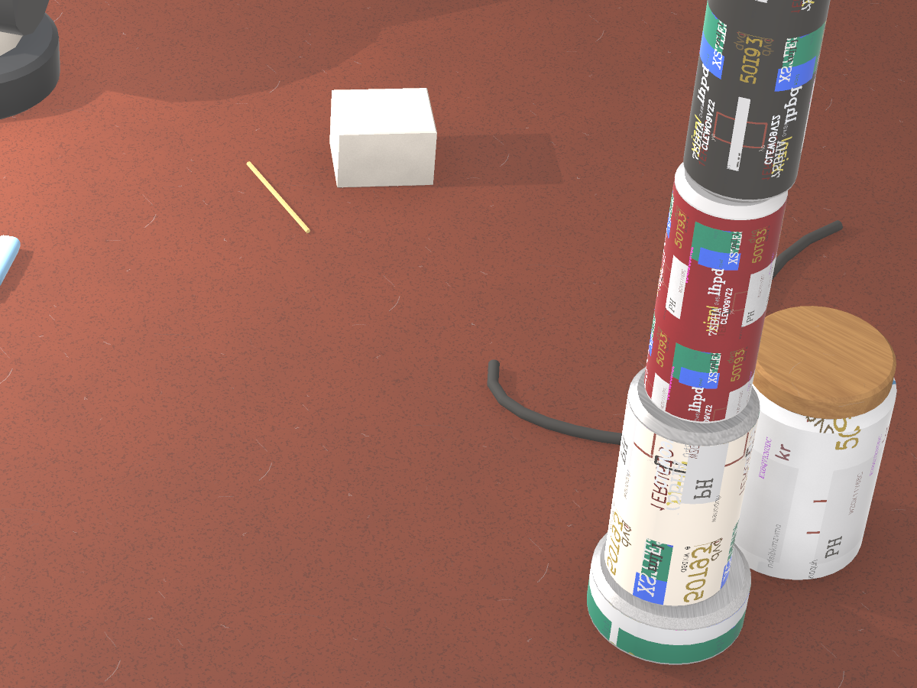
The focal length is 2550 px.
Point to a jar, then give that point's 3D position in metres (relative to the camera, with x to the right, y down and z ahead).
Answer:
(814, 441), at (0.185, 0.051, 1.325)

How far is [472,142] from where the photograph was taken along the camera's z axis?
169.2 cm

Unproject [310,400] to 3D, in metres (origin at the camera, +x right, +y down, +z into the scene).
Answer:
(-0.086, 0.033, 1.484)

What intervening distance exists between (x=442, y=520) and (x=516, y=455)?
70mm

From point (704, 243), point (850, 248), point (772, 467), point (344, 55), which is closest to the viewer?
point (704, 243)

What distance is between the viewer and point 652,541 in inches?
51.03

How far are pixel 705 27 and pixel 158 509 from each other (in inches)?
17.84

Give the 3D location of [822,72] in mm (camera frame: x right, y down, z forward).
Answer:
(255, -190, 1784)

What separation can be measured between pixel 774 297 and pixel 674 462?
0.352 metres

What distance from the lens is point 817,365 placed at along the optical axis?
133.1cm

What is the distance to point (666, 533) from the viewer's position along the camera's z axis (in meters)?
1.289

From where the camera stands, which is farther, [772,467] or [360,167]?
[360,167]

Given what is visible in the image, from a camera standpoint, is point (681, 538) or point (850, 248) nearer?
point (681, 538)

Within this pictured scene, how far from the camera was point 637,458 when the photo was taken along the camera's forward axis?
1273 millimetres

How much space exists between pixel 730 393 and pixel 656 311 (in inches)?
2.14

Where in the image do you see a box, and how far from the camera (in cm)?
(382,137), 162.2 cm

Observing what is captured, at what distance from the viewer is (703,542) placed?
1.294 meters

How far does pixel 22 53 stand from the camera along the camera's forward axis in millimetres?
1675

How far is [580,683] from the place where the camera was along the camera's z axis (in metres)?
1.329
